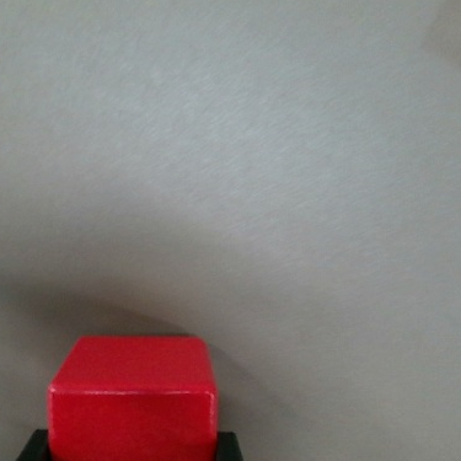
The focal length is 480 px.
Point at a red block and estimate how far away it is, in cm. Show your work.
Pixel: (130, 400)
Edges: (49, 435), (215, 435)
Apparent span = 215 - 49 = 166 px
Physical span ≈ 5.0 cm
Distance = focal length * physical span / apparent span = 480 * 5.0 / 166 = 14.5 cm
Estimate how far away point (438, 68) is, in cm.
17.0
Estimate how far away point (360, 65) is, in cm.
17.0
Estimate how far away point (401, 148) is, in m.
0.174
